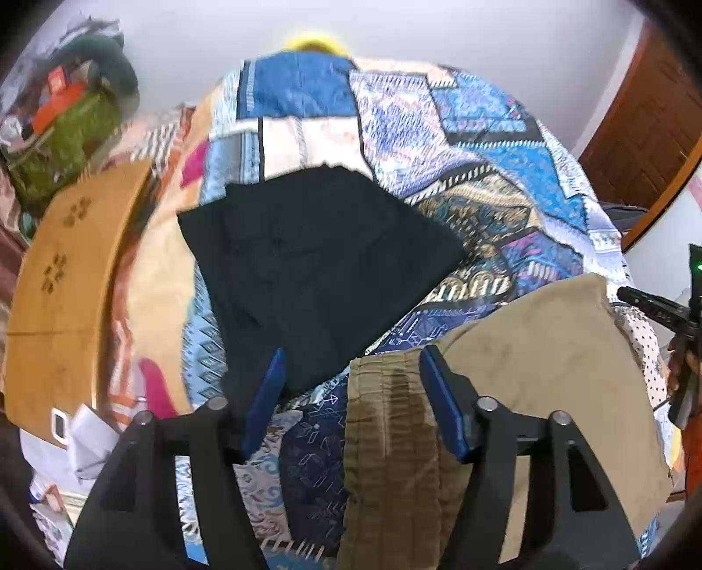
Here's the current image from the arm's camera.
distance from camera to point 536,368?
Around 5.2 inches
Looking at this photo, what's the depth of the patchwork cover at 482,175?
Around 11.8 inches
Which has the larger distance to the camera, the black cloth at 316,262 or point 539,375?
The black cloth at 316,262
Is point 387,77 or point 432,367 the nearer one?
Point 432,367
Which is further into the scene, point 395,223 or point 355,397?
Point 395,223
